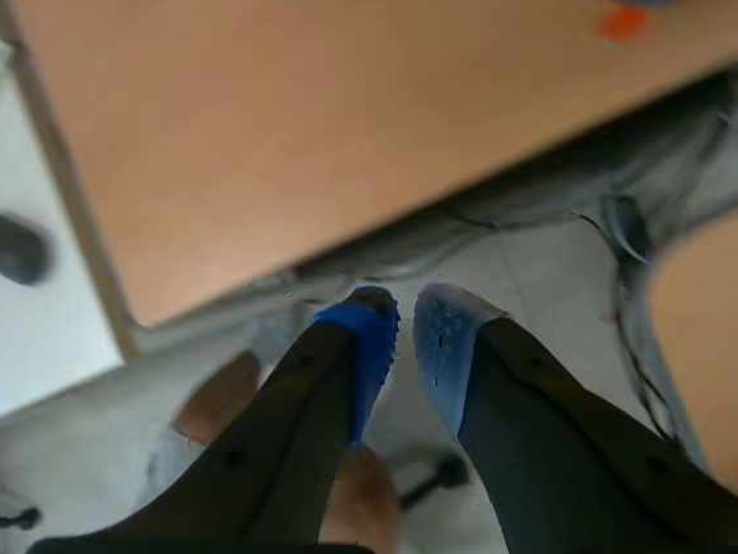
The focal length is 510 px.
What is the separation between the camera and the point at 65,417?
1.555m

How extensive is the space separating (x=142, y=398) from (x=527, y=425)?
1.527m

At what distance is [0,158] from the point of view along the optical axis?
504mm

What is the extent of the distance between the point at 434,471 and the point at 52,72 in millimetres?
1021

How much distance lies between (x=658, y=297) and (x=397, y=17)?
0.256 metres

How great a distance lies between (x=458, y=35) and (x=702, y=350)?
257 mm

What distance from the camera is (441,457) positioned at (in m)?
1.127

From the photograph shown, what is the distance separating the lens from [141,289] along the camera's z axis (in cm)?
47.6

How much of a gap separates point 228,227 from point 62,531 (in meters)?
1.756

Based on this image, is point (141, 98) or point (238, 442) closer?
point (238, 442)

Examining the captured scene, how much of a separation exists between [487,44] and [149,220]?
1.056 ft

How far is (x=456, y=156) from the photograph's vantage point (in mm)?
351

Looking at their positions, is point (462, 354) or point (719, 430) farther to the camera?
point (719, 430)

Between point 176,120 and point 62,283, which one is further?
point 62,283

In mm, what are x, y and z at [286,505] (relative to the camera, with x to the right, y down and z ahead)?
(-11, 31, 67)

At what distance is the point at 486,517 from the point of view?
110.6cm

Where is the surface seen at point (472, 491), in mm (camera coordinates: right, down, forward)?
(227, 473, 1111)

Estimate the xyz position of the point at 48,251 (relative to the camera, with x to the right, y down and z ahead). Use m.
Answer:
(-0.320, -0.026, 0.498)

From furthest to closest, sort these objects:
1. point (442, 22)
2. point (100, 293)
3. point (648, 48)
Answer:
point (100, 293) → point (442, 22) → point (648, 48)

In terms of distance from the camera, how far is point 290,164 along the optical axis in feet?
1.309

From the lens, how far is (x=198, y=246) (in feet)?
1.457

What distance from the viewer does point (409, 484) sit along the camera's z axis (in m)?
1.169

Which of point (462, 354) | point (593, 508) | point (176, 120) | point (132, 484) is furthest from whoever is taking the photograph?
point (132, 484)
